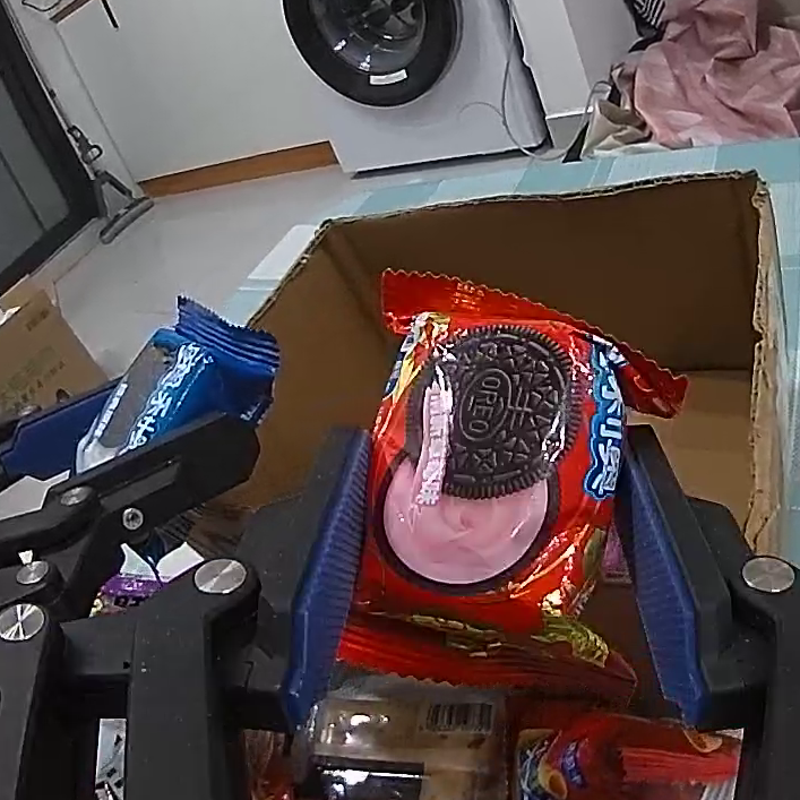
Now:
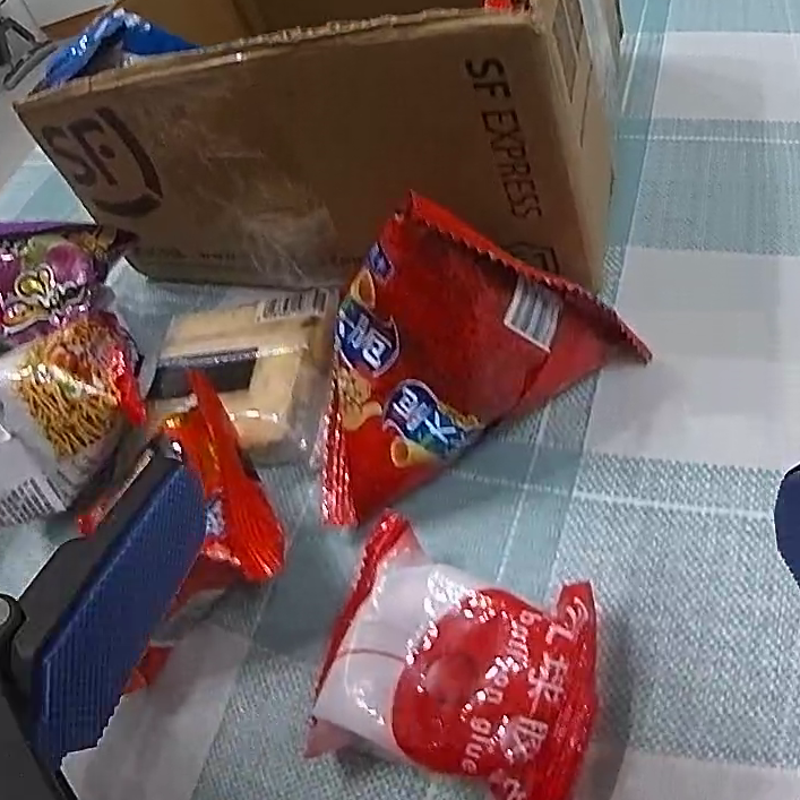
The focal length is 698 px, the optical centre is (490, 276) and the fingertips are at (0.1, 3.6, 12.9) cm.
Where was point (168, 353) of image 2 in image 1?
[323, 749]
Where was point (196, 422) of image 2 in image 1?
out of view
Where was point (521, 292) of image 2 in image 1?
[709, 791]
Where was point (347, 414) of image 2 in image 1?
out of view
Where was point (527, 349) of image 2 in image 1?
out of view
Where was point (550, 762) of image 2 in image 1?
out of view
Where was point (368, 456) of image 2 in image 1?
out of view
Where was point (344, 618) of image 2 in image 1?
out of view
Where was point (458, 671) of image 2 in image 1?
out of view
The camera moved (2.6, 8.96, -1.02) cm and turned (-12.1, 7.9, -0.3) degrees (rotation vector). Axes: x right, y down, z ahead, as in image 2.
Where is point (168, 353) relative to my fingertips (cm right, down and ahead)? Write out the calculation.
Match in image 1: (323, 749)
Lens distortion: too large to triangulate
Depth by eye ≈ 22.1 cm
Right of the camera ≈ -11.1 cm
Down from the camera ≈ 2.7 cm
Offset = (right, down, depth) − fingertips = (-11.1, 2.7, 22.1) − (0.1, 3.6, 12.9) = (-11.2, -0.9, 9.2) cm
Between the fingers? no
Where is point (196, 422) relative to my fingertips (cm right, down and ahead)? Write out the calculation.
Match in image 1: out of view, so can't triangulate
Depth by eye ≈ 17.4 cm
Right of the camera ≈ -8.0 cm
Down from the camera ≈ 4.0 cm
Offset = (right, down, depth) − fingertips = (-8.0, 4.0, 17.4) − (0.1, 3.6, 12.9) = (-8.1, 0.4, 4.5) cm
Between the fingers? no
